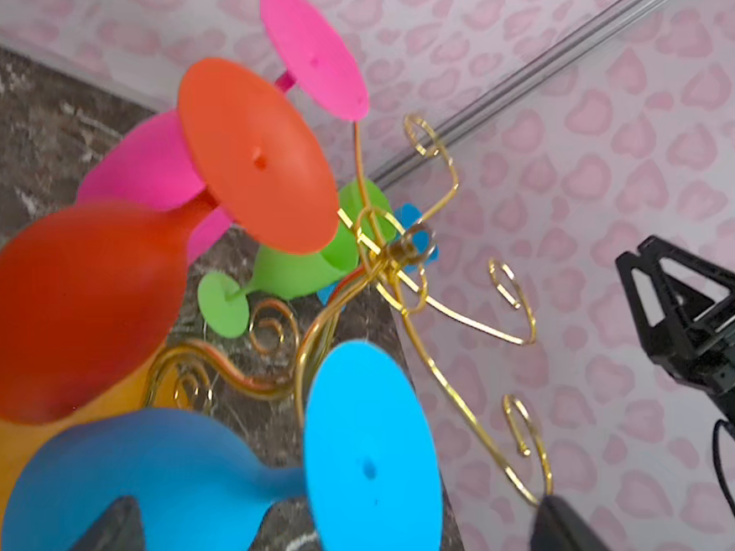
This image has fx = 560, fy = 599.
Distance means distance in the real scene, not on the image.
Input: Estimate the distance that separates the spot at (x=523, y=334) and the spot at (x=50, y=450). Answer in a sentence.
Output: The spot at (x=523, y=334) and the spot at (x=50, y=450) sit about 77.6 cm from each other.
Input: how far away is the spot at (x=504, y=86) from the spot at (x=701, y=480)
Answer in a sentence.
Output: A string stretched from the spot at (x=701, y=480) to the spot at (x=504, y=86) would measure 59.5 cm.
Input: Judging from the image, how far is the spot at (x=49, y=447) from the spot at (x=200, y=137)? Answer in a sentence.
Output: The vector from the spot at (x=49, y=447) to the spot at (x=200, y=137) has a length of 15.6 cm.
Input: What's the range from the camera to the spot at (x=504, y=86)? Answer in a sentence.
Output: The spot at (x=504, y=86) lies at roughly 93.7 cm from the camera.
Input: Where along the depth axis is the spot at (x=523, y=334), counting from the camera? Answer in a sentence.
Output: The camera sees the spot at (x=523, y=334) at a depth of 92.1 cm.
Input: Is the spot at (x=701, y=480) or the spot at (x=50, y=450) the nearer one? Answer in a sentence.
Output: Between the spot at (x=50, y=450) and the spot at (x=701, y=480), the nearer to the camera turns out to be the spot at (x=50, y=450).
